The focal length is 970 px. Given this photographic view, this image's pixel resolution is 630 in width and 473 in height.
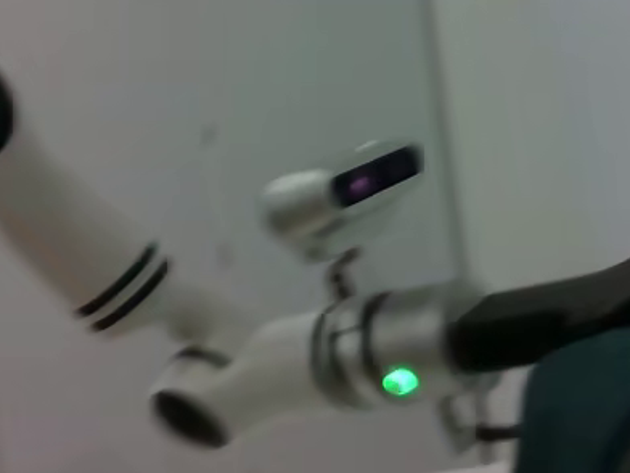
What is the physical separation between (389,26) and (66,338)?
0.64 m

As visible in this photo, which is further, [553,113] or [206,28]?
[206,28]

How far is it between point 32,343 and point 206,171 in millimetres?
354

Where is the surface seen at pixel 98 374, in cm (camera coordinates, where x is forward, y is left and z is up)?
(144.0, 30.8, -19.6)

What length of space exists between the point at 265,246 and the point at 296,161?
12.6 cm

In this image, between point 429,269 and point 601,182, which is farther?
point 429,269

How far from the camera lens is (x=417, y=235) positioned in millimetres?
1391

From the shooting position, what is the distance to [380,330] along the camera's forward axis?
0.43 m

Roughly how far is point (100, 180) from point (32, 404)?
34.7 centimetres

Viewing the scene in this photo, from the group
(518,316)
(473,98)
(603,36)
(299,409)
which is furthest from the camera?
(473,98)

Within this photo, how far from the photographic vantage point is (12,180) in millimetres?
494

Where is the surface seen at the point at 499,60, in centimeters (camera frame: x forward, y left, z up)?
(117.6, -22.6, 21.7)

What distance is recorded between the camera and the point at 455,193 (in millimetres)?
1396

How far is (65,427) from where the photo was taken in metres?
1.44

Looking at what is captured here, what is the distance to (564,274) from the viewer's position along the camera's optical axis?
43.95 inches

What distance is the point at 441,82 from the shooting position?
137.3 centimetres

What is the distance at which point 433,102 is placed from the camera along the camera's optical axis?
54.33 inches

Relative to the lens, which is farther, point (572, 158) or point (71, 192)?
point (572, 158)

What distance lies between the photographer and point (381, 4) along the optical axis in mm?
1361

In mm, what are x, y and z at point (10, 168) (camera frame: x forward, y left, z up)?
(492, 149, 34)

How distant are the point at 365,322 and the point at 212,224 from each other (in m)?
0.93

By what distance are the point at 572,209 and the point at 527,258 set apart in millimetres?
149

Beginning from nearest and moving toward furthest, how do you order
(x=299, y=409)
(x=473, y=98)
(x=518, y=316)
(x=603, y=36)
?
1. (x=518, y=316)
2. (x=299, y=409)
3. (x=603, y=36)
4. (x=473, y=98)
